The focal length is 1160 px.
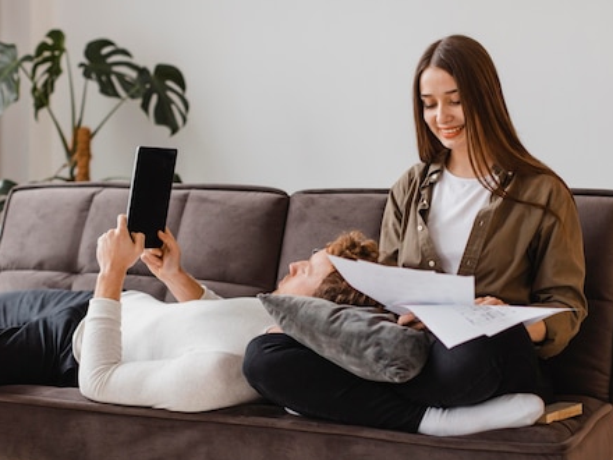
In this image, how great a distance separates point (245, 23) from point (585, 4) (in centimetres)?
127

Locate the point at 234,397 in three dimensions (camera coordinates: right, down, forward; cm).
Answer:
(-14, 33, 226)

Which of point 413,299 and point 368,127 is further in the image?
point 368,127

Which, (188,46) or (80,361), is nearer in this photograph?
(80,361)

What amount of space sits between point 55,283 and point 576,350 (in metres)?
1.38

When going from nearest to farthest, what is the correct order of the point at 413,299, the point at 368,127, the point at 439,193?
1. the point at 413,299
2. the point at 439,193
3. the point at 368,127

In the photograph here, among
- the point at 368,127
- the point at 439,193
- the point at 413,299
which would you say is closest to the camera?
the point at 413,299

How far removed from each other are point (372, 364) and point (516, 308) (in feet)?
0.88

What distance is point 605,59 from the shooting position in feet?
12.7

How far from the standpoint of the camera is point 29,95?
15.6ft

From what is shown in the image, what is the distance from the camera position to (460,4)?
4.05 m

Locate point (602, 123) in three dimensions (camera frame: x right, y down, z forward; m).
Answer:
(0.99, -0.36, 3.88)

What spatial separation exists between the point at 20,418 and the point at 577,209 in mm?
1256

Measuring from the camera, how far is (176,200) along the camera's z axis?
300 centimetres

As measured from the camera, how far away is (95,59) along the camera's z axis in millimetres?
4312

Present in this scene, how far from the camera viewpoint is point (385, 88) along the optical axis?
4178 mm

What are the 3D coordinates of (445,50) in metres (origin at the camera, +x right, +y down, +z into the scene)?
(0.28, -0.36, 2.36)

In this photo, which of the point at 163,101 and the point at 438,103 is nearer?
the point at 438,103

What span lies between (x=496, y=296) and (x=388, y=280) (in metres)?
0.33

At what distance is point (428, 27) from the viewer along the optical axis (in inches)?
162

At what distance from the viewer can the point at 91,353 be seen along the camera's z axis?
91.1 inches

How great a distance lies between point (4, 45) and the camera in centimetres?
423

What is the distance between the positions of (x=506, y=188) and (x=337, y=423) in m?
0.60
